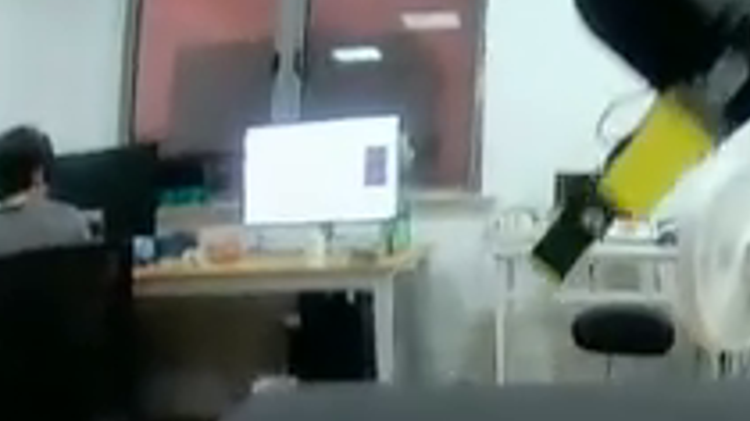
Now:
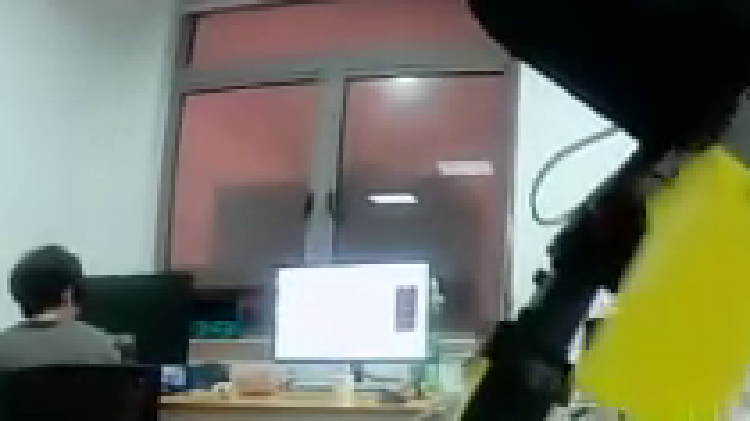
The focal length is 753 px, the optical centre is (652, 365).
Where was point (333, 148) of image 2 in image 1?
[300, 8]
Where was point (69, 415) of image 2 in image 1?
[45, 309]
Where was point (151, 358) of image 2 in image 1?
[121, 232]
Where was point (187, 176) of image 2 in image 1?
[150, 43]
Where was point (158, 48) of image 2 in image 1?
out of view
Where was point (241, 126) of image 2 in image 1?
out of view
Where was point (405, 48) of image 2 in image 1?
out of view
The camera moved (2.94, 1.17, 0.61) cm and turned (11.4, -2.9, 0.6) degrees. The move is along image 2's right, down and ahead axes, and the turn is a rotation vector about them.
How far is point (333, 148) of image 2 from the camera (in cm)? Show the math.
In image 1: (300, 8)
Lens distortion: too large to triangulate
Estimated depth ≈ 281.8 cm
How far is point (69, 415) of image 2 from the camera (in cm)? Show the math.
In image 1: (45, 309)
Lens distortion: too large to triangulate
Estimated depth ≈ 126.2 cm
